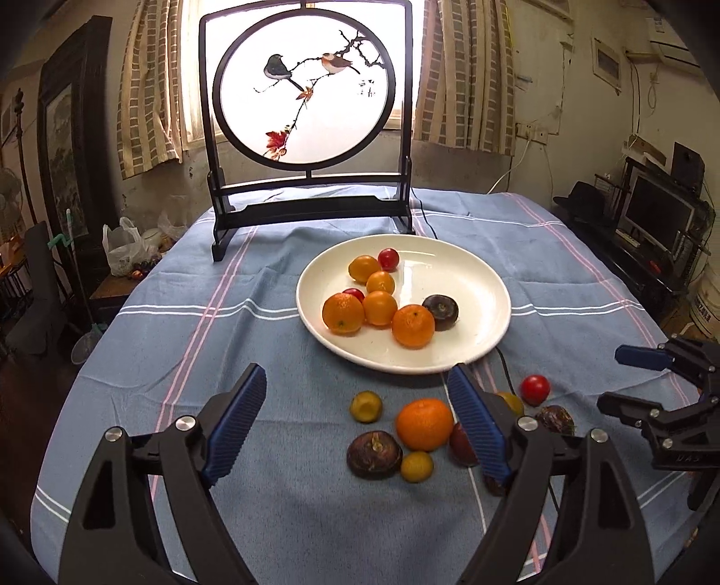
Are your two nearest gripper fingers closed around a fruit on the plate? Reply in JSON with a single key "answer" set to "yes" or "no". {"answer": "no"}
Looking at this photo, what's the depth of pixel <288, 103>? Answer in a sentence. Looking through the camera, pixel <288, 103> is about 358 millimetres away.
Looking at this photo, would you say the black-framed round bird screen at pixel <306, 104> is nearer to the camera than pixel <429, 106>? yes
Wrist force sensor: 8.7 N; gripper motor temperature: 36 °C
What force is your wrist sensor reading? My wrist force sensor is reading 8.7 N.
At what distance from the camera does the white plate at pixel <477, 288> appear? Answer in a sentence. The z-distance from the camera to the white plate at pixel <477, 288> is 345 millimetres.
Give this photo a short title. Fruit on a blue-clothed table
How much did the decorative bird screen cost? I can't tell what the screen cost from a photo.
